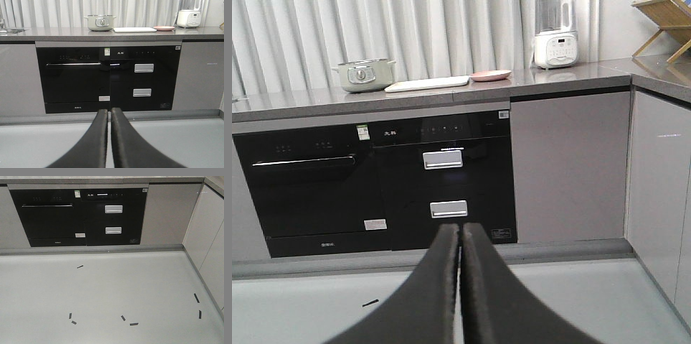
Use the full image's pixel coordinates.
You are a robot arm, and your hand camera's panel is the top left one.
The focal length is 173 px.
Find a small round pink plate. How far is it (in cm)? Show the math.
Position in the image: (164, 28)
Edge pixels: (154, 28), (174, 28)
Apparent size = 174 - 154 = 20 px
Real size ≈ 17.6 cm
Depth = focal length × real size / apparent size = 173 × 17.6 / 20 = 152.2 cm
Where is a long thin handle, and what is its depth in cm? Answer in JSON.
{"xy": [73, 64], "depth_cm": 142.8}
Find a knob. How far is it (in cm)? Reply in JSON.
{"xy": [102, 22], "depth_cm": 152.0}
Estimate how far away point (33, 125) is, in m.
1.615
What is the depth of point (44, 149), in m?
1.345
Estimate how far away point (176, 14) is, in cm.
192.9
